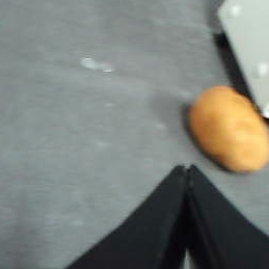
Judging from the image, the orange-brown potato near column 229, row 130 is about 3.7 inches long.
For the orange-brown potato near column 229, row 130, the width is 2.6 inches.
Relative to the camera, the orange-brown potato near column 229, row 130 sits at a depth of 17.3 inches.
